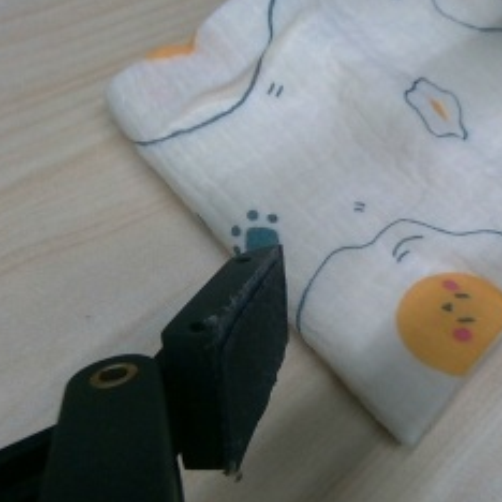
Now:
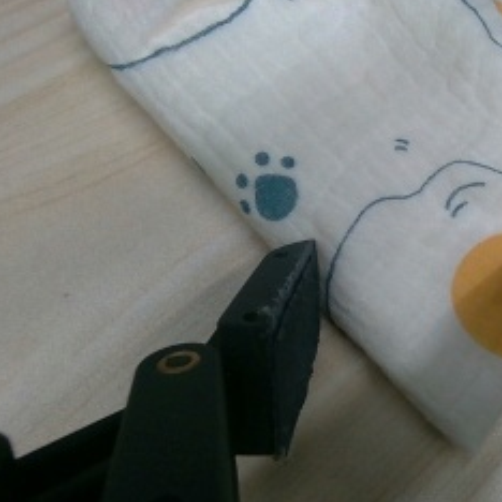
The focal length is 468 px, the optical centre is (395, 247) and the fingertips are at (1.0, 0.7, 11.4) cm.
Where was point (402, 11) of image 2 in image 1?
[362, 108]
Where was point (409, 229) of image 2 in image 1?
[363, 270]
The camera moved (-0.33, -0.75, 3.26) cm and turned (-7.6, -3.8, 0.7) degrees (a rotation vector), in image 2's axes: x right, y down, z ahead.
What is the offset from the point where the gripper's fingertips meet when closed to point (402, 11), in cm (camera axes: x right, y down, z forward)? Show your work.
Same point in image 1: (362, 108)
Lens distortion: small
Corrected for the turn = (362, 108) rotated by (7.6, 3.8, -0.7) degrees = (390, 38)
Parallax in y = 38 - 11 = 27 px
Pixels from centre = 38 - 247 = -209 px
Depth = (focal length × move down - pixels from centre × move ahead) / parallax = (468 × (-0.75) - (-209) × 3.26) / 27 = (-351 - (-681.34)) / 27 = 330.34 / 27 = 12.2 cm
Right of the camera = (x - centre x) × depth / focal length = (402 - 395) × 12.2 / 468 = 0.2 cm
Down from the camera = (y - centre y) × depth / focal length = (11 - 247) × 12.2 / 468 = -6.2 cm
Offset = (right, down, depth) - fingertips = (0.2, -6.2, 12.2) - (1.0, 0.7, 11.4) = (-0.8, -6.9, 0.8) cm
Between the fingers? no
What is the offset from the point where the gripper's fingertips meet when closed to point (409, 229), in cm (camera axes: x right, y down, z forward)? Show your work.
Same point in image 1: (363, 270)
Lens distortion: small
Corrected for the turn = (363, 270) rotated by (7.6, 3.8, -0.7) degrees = (394, 208)
Parallax in y = 208 - 229 = -21 px
Pixels from centre = 208 - 247 = -39 px
Depth = (focal length × move down - pixels from centre × move ahead) / parallax = (468 × (-0.75) - (-39) × 3.26) / (-21) = (-351 - (-127.14)) / (-21) = -223.86 / (-21) = 10.7 cm
Right of the camera = (x - centre x) × depth / focal length = (409 - 395) × 10.7 / 468 = 0.3 cm
Down from the camera = (y - centre y) × depth / focal length = (229 - 247) × 10.7 / 468 = -0.4 cm
Offset = (right, down, depth) - fingertips = (0.3, -0.4, 10.7) - (1.0, 0.7, 11.4) = (-0.7, -1.1, -0.7) cm
Between the fingers? maybe
